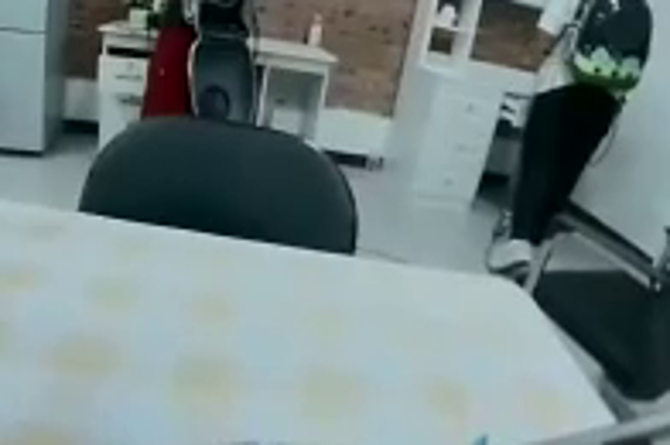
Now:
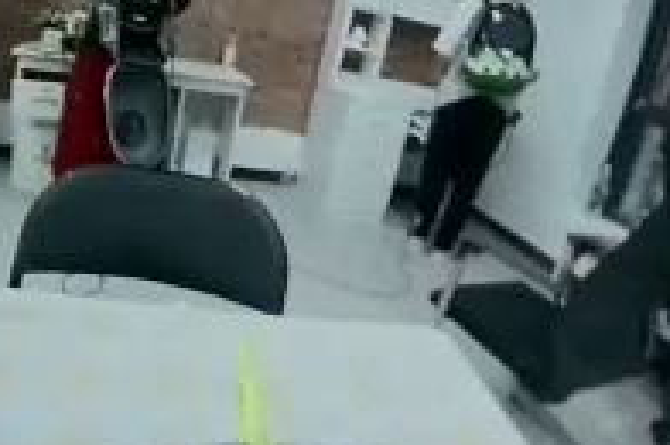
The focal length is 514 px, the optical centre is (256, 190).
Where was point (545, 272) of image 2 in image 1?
[642, 262]
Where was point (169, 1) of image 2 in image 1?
out of view
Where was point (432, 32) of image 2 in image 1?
[531, 12]
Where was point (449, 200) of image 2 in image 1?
[543, 190]
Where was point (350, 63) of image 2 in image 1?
[439, 42]
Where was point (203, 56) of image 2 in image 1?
[288, 35]
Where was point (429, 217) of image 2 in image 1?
[520, 208]
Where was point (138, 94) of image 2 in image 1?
[221, 69]
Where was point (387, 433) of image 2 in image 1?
[441, 377]
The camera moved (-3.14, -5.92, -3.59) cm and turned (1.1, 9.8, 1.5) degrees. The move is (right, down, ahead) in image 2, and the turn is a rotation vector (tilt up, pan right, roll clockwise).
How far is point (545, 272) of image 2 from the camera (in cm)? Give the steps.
Same point in image 1: (642, 262)
Lens distortion: too large to triangulate
Depth ≈ 288.2 cm
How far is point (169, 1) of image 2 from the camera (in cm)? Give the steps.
Same point in image 1: out of view, so can't triangulate
Depth ≈ 210.9 cm
